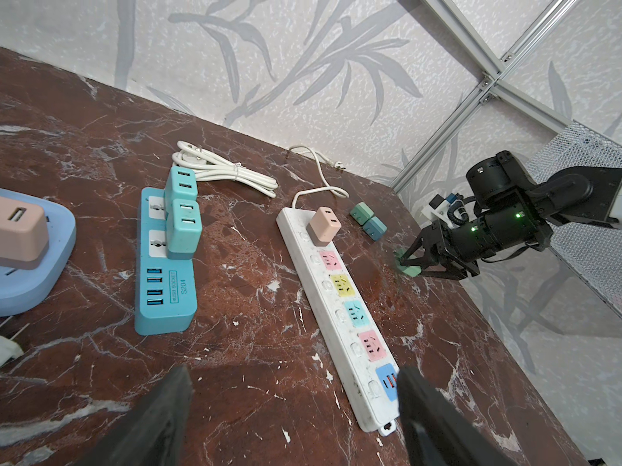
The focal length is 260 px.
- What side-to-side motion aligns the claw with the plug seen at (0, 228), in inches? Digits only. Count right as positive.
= -7.6
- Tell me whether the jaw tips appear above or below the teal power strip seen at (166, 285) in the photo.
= below
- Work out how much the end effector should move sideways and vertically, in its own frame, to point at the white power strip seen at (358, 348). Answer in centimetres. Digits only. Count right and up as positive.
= +8.2, -17.5
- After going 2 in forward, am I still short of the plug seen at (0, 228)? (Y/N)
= Y
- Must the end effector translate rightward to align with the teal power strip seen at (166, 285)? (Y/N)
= N
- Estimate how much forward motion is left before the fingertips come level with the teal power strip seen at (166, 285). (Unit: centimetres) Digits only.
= 14.4
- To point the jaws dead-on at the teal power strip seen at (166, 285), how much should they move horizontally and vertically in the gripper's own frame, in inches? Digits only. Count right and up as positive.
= -4.7, -2.7
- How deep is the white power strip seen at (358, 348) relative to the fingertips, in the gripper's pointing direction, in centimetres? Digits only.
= 16.4
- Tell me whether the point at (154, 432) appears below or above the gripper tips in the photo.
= below
